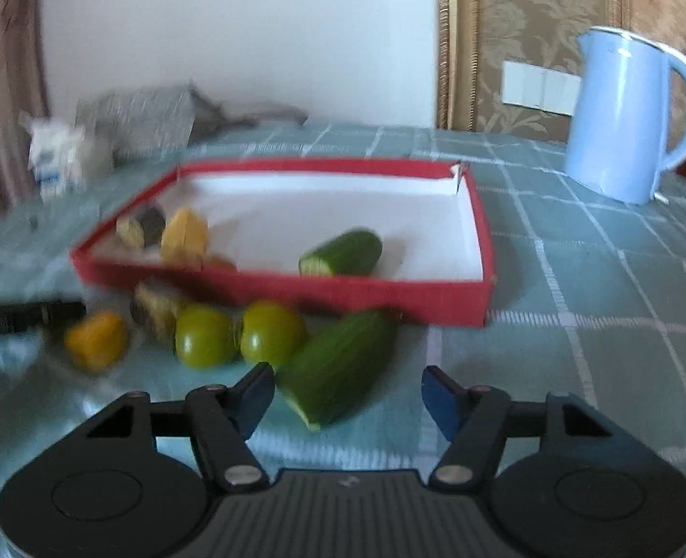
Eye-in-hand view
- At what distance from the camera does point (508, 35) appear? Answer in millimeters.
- Approximately 523 mm.
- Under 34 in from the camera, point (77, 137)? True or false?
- True.
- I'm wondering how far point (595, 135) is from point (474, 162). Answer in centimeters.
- Approximately 18.1 cm.
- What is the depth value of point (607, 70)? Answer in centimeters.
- Approximately 31.2 cm.
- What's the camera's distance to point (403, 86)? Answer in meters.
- Approximately 0.708 m.
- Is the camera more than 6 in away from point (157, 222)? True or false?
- True.
